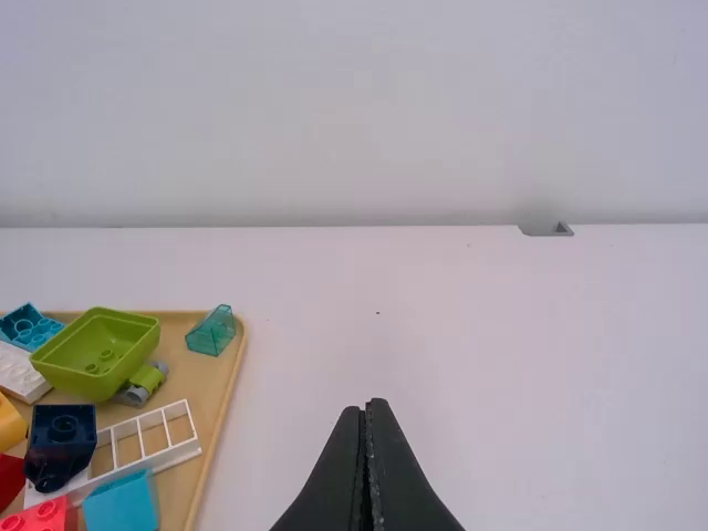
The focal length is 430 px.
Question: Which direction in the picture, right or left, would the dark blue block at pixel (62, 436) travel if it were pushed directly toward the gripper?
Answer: right

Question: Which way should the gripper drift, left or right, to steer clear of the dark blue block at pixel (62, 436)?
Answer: right

